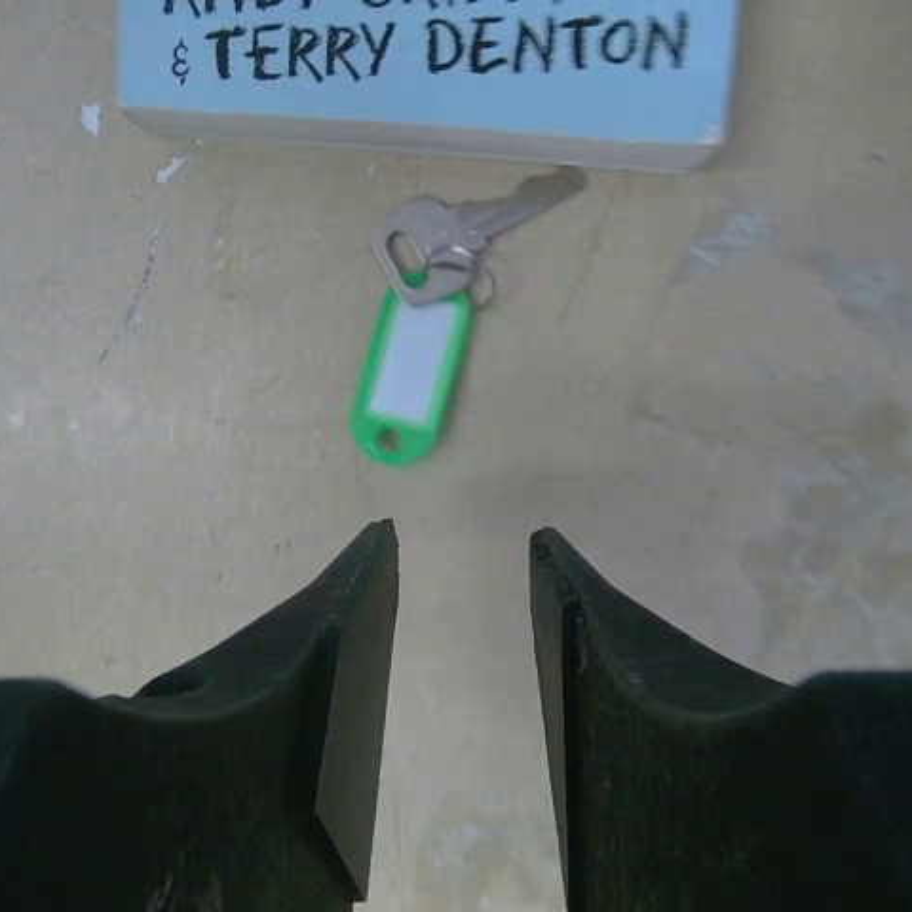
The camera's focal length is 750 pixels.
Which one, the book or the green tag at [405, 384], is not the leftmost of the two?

the book

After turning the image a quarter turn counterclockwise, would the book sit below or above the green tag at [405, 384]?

above

